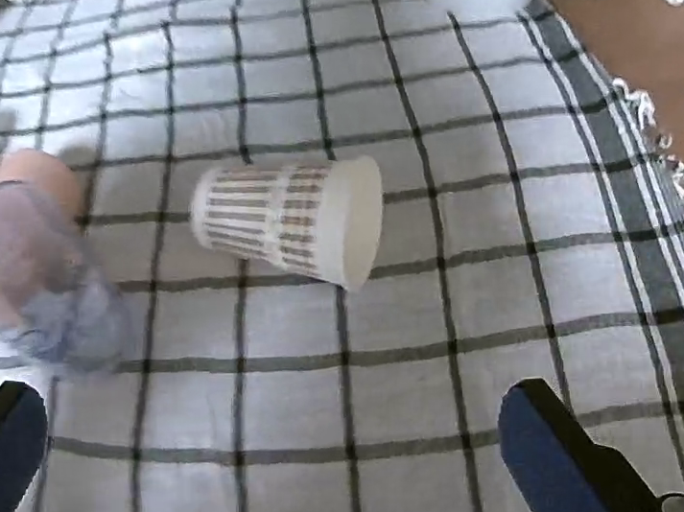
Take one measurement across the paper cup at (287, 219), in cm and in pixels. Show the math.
True size ≈ 5.7 cm
Opposite edges: (287, 163), (287, 273)
Size in pixels = 273 - 163 = 110 px
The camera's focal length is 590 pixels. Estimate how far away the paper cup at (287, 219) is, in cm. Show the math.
Distance from the camera = focal length × true size / size in pixels = 590 × 5.7 / 110 = 30.6 cm
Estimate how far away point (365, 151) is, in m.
0.384
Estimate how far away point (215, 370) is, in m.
0.314
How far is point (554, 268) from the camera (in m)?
0.310
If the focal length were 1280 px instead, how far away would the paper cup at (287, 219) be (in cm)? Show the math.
Distance from the camera = focal length × true size / size in pixels = 1280 × 5.7 / 110 = 66.3 cm
